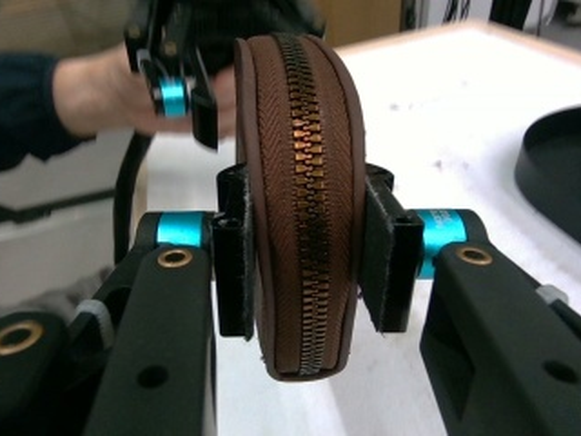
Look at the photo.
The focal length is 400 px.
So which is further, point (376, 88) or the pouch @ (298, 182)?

point (376, 88)

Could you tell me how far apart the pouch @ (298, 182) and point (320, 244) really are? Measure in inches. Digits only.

0.6

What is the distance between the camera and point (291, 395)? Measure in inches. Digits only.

8.2

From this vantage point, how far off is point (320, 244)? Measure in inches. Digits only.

3.8

